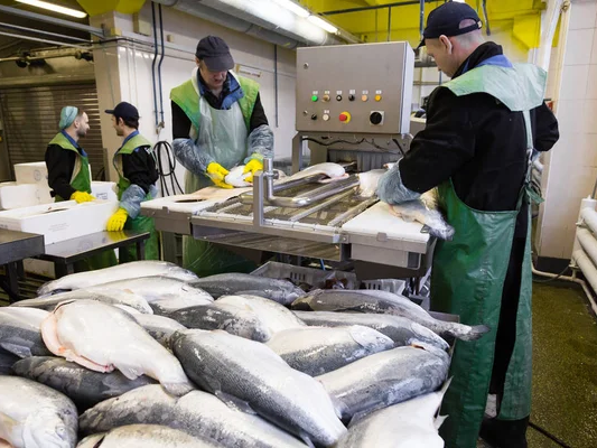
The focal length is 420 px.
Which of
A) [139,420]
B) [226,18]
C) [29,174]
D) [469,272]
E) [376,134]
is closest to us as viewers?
[139,420]

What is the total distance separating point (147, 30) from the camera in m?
4.87

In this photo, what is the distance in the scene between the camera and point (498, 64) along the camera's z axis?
5.34 feet

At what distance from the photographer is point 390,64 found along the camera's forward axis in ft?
8.09

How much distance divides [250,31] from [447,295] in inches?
216

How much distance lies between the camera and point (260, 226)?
1.48 m

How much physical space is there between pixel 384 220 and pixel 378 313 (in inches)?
13.6

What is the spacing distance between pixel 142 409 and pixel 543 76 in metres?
1.92

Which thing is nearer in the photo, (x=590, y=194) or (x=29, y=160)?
(x=590, y=194)

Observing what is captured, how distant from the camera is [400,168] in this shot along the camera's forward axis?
5.21ft

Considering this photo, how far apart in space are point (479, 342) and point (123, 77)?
4.58m

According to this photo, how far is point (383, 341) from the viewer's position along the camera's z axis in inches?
42.0

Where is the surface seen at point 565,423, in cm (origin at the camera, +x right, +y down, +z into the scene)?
(147, 111, 236)

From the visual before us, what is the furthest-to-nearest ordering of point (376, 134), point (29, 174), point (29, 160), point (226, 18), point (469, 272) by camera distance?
1. point (29, 160)
2. point (226, 18)
3. point (29, 174)
4. point (376, 134)
5. point (469, 272)

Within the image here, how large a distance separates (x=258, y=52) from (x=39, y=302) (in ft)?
23.0

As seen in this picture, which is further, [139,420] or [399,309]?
[399,309]

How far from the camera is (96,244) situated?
262cm

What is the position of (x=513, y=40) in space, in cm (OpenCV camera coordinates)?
(435, -370, 861)

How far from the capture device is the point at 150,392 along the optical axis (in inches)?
33.6

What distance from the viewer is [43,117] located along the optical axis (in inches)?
252

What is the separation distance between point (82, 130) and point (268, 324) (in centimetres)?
310

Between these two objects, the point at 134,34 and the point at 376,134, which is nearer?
the point at 376,134

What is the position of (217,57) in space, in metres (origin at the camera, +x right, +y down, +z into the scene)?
(-0.45, -0.93, 2.33)
